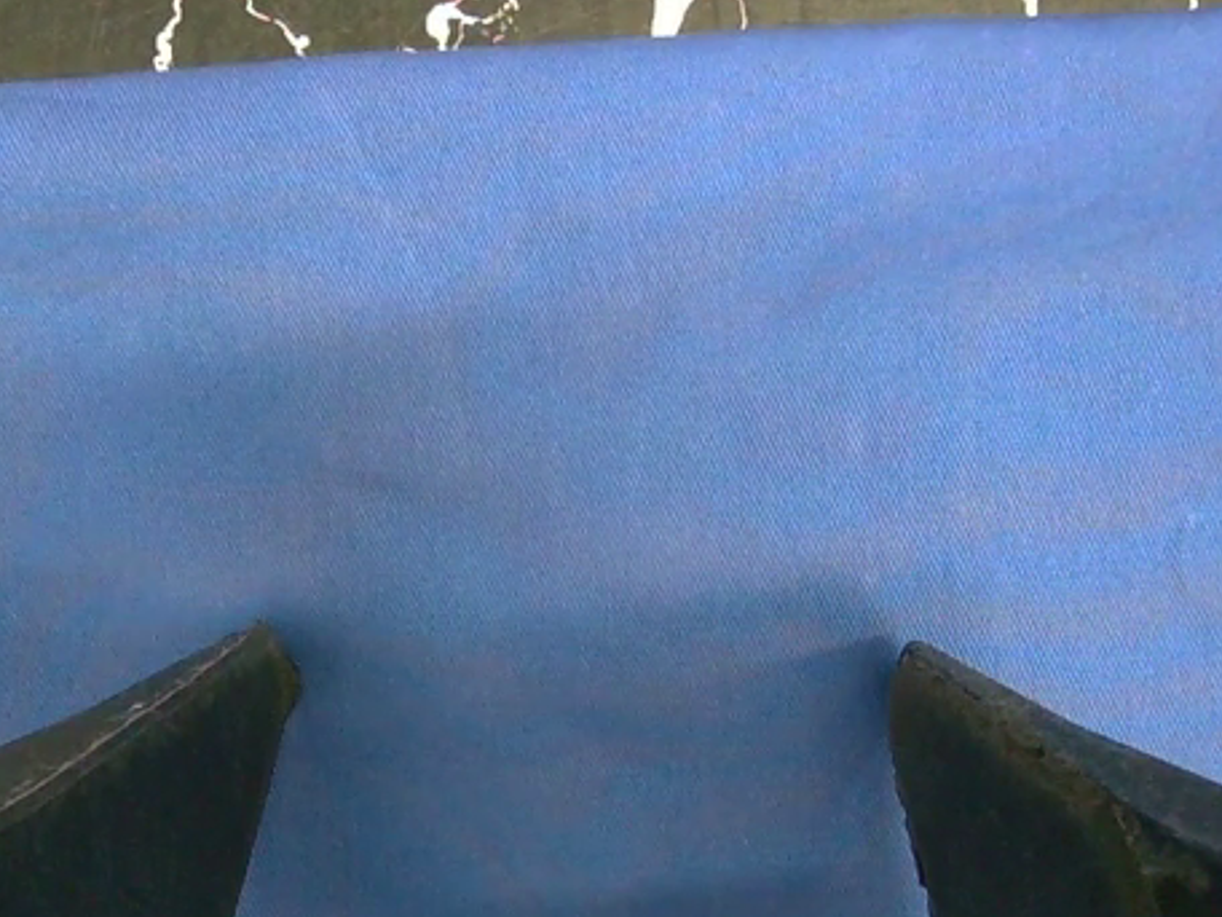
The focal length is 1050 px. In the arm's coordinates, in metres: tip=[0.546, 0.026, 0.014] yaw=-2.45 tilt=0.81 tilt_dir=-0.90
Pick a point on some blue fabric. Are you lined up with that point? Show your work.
Blue fabric: at (615, 387)
Going straight down, the gripper lands at: (578, 667)
Error right in the picture ≈ 0.005 m
Error up in the picture ≈ 0.040 m
Picture right, in the arm's axes = (cos(yaw), sin(yaw)) = (cos(-2.45), sin(-2.45)) = (-0.770, -0.638)
Picture up, in the arm's axes = (-sin(yaw), cos(yaw)) = (0.638, -0.770)
Move = error right × picture right + error up × picture up = 0.005 × (-0.770, -0.638) + 0.040 × (0.638, -0.770) = (0.022, -0.034) m
Goal = tip + move = (0.546, 0.026) + (0.022, -0.034) = (0.568, -0.008) m
Distance to move = √(0.022² + (-0.034)²) = 0.040 m
Lined up (within 0.02 m)? 0.040 ≥ 0.02, so no
